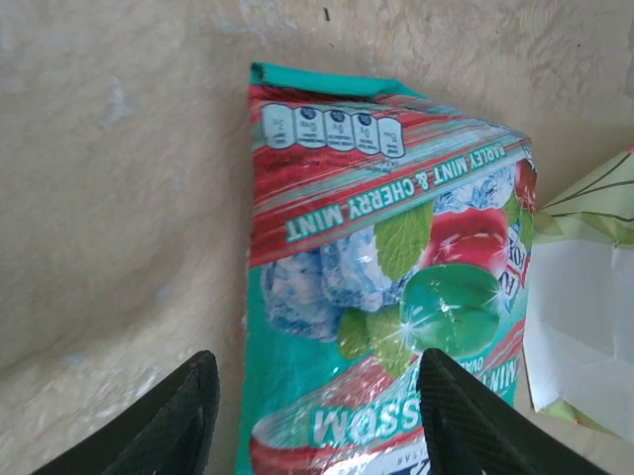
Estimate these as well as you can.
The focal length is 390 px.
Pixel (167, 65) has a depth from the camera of 10.3cm.
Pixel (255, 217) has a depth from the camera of 10.4cm.
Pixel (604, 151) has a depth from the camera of 23.5cm.
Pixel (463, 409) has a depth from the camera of 7.1cm.
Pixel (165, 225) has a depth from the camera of 10.8cm.
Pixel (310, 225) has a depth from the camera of 10.1cm.
